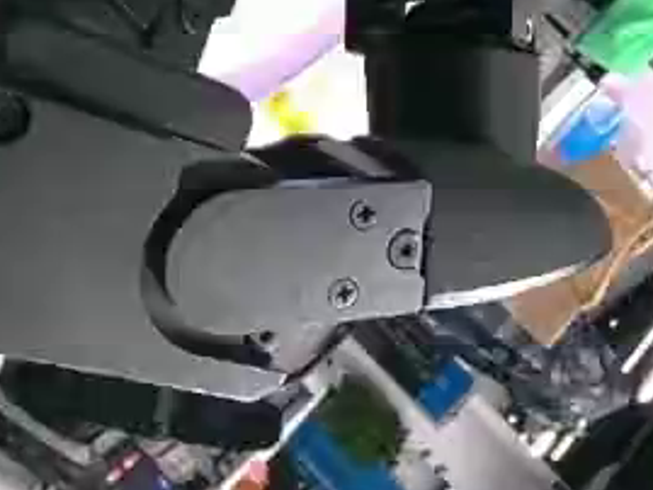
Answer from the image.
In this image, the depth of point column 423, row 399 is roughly 595 centimeters.
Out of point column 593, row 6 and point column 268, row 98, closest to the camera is point column 268, row 98.
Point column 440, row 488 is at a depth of 604 centimeters.
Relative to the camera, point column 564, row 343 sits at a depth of 195 centimeters.
